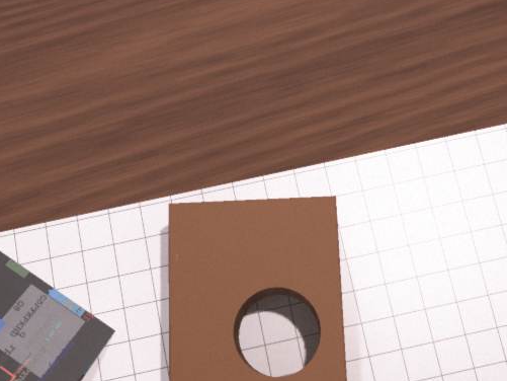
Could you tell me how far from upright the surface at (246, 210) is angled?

90 degrees

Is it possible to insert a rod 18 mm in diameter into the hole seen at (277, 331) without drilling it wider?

yes

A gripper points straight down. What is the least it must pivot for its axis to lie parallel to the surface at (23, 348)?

76 degrees

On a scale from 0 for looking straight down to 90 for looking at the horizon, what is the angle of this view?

12 degrees

